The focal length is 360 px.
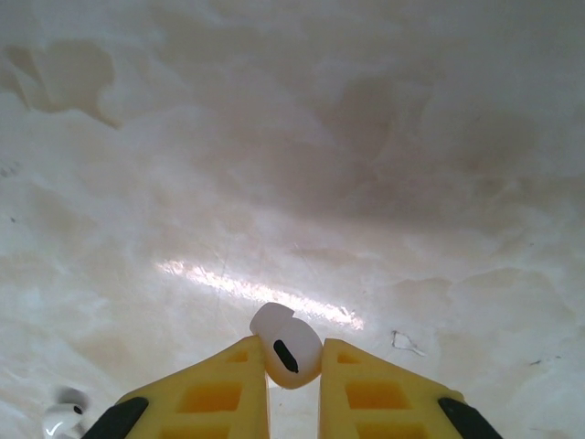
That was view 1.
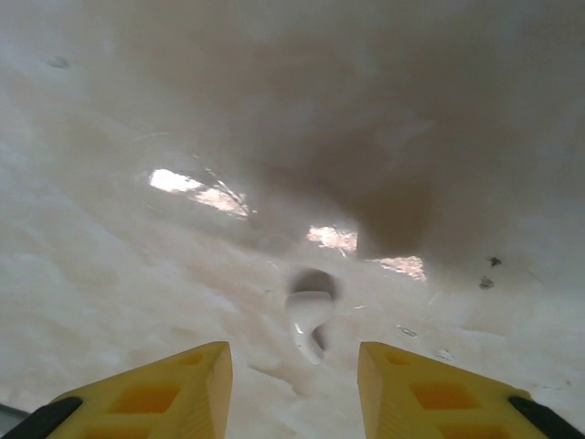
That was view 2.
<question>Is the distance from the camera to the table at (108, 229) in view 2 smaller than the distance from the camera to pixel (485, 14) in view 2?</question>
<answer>No.</answer>
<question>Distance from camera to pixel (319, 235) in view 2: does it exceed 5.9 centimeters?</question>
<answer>Yes.</answer>
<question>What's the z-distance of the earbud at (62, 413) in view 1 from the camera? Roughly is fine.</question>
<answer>17 centimeters.</answer>
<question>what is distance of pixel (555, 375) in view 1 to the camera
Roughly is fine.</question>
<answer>14 centimeters.</answer>
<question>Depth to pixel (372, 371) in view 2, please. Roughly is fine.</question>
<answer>8 centimeters.</answer>
